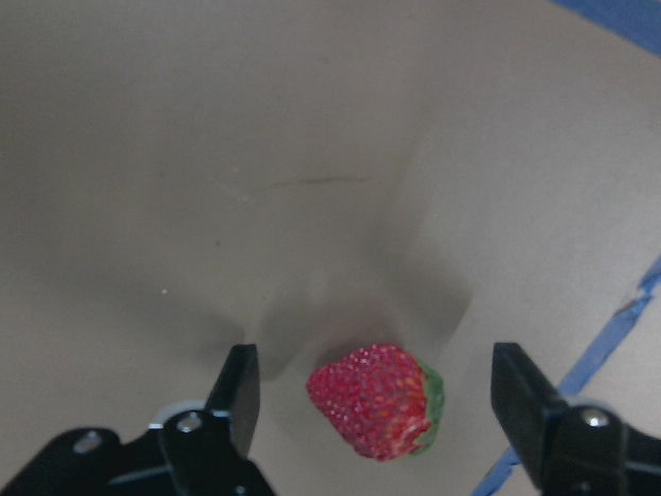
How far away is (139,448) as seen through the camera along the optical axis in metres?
0.10

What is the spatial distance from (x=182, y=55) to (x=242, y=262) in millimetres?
53

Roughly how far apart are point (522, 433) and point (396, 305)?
0.154 feet

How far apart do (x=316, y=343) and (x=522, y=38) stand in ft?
0.32

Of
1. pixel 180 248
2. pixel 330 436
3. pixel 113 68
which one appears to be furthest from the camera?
pixel 330 436

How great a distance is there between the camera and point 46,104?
0.360 ft

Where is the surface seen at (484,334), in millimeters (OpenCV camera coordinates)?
(48, 27, 154)

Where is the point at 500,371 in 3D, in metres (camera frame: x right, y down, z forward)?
(0.048, 0.035, 0.138)

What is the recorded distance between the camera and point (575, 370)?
0.17 meters

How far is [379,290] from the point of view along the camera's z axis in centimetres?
14.2

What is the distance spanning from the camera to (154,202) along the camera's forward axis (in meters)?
0.12

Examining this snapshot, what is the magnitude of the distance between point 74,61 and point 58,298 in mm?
63

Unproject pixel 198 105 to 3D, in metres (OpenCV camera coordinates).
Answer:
(-0.030, -0.032, 0.112)

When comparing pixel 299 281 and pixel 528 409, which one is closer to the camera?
pixel 528 409

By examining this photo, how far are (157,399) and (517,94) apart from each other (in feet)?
0.44

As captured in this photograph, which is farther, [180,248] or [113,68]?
[180,248]

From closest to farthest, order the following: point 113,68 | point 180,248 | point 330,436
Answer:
point 113,68, point 180,248, point 330,436

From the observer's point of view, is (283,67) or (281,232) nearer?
(283,67)

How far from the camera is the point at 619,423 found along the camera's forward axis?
0.339 feet

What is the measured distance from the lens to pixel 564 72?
116mm

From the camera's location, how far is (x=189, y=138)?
116 millimetres

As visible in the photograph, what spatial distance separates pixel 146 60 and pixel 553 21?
91 mm

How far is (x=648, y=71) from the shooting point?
11.7cm
